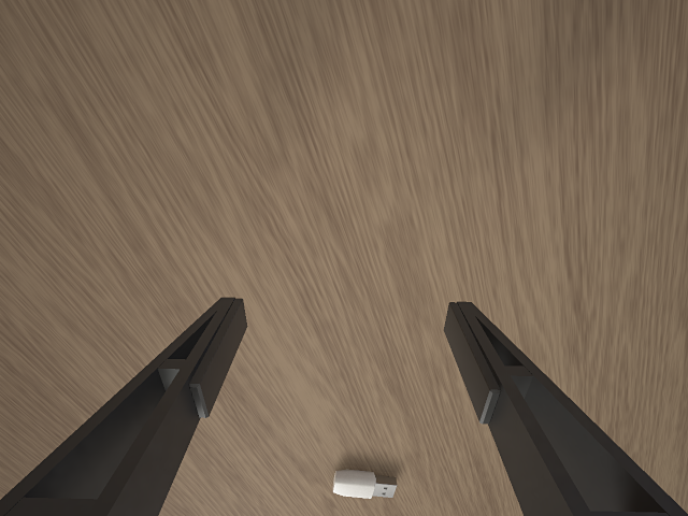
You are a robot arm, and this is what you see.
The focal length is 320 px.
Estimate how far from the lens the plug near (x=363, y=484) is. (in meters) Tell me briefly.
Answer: About 0.169 metres.
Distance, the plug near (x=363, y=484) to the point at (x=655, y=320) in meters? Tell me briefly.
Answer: 0.153 metres
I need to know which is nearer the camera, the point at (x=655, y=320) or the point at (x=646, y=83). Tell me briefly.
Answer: The point at (x=646, y=83) is closer to the camera.
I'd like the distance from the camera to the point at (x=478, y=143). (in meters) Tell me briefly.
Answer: It's roughly 0.098 metres from the lens.
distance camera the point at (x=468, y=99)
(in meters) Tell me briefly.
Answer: Looks like 0.093 metres.
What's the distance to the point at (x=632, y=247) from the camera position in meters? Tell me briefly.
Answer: 0.113 metres, roughly.
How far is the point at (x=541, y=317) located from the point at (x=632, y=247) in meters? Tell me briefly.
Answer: 0.039 metres
